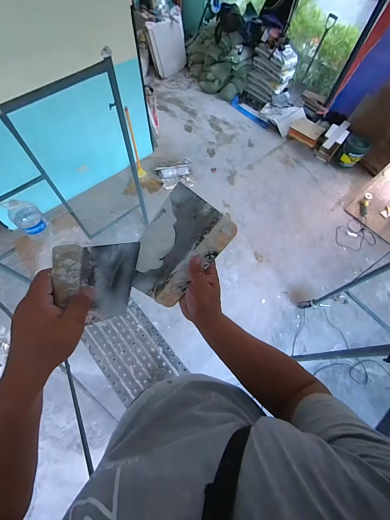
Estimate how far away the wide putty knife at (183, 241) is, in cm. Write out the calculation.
Edge pixels: (208, 202), (143, 293)
Physical size parallel to the image plane ≈ 18.5 cm
Apparent size = sqrt((208 - 143)^2 + (293 - 202)^2) = 112 px
Focal length ≈ 240 px
Depth = focal length * physical size / apparent size = 240 * 18.5 / 112 = 39.6 cm
